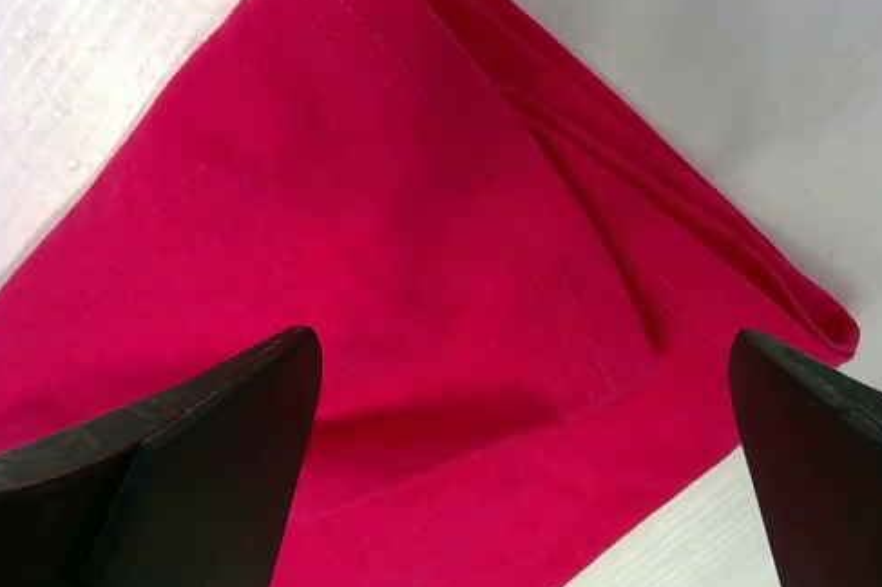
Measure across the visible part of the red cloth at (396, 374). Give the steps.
Real size ~ 18.6 cm
Edges: (129, 138), (598, 553)
Size in the image = sqrt((598 - 129)**2 + (553 - 138)**2) = 626 px
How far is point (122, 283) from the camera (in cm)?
19.3
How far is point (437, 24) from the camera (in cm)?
16.0
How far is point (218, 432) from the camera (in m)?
0.102
